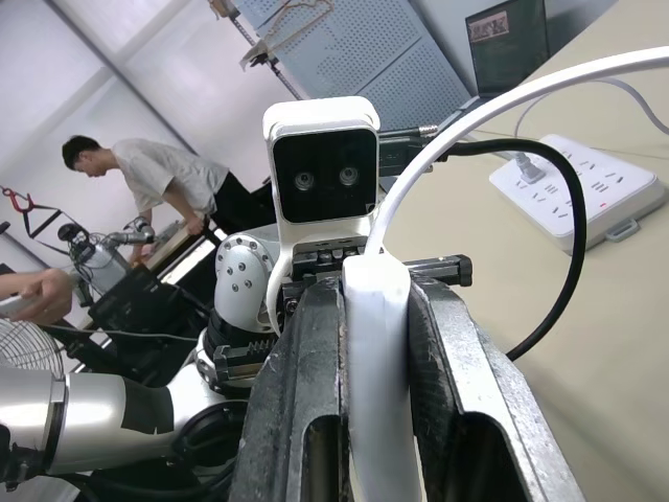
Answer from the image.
Prompt: Compute the depth of the surface at (593, 360) in camera coordinates. Answer in metres.
Response: 0.271

Prompt: Compute the depth of the surface at (343, 292) in camera coordinates. Answer in metres.
Response: 0.085

Prompt: Compute the depth of the surface at (203, 375) in camera coordinates. Answer in metres.
Response: 0.310

Prompt: Compute the depth of the surface at (252, 234) in camera coordinates. Answer in metres.
Response: 0.273

Prompt: Compute the depth of the surface at (16, 379) in camera coordinates. Answer in metres.
Response: 0.262

